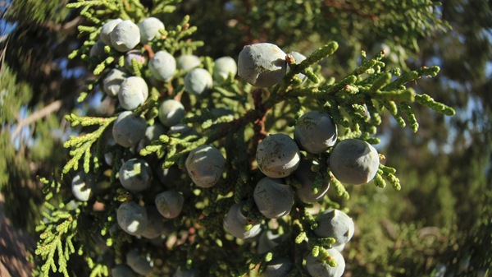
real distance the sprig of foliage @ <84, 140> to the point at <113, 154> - 1.0 centimeters.
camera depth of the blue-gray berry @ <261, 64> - 12.1 centimeters.
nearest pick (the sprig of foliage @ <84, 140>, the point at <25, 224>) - The sprig of foliage @ <84, 140>.
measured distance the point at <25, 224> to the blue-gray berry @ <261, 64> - 8.5 centimeters.
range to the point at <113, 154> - 14.5 centimeters.
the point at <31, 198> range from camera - 16.2 centimeters.
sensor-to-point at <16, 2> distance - 13.8 centimeters.
